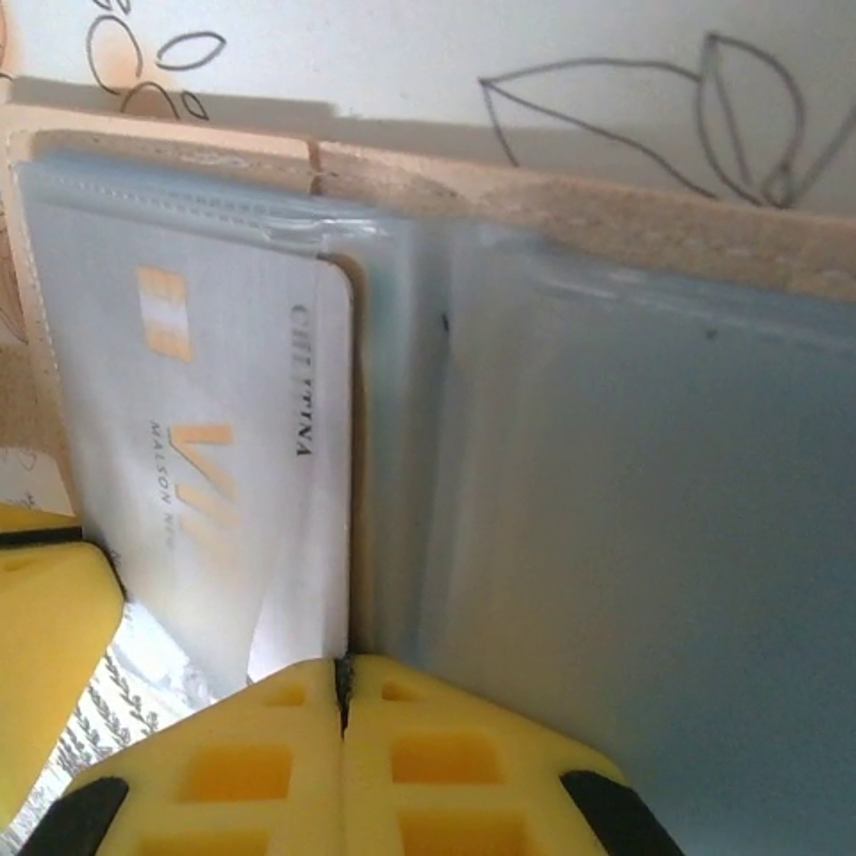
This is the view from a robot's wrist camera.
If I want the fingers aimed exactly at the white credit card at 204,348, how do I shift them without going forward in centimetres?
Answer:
Just 1.7 cm left and 4.4 cm up.
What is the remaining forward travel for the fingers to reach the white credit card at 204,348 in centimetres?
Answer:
About 1.3 cm along the axis.
